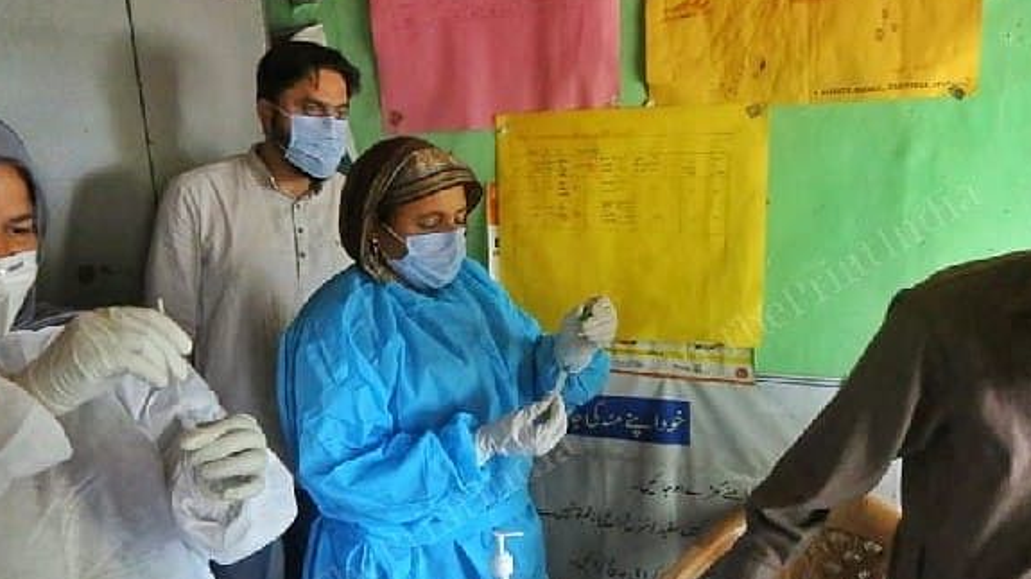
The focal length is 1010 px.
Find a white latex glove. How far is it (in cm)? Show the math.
Location: (106, 355)
Edges: (17, 382), (185, 332)
Size in the image = √((185 - 17)² + (382 - 332)²) = 175 px
True size ≈ 16.3 cm
Depth = focal length · true size / size in the image = 1010 · 16.3 / 175 = 94.1 cm
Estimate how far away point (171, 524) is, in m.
1.063
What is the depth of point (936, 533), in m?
1.113
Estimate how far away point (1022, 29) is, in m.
1.518
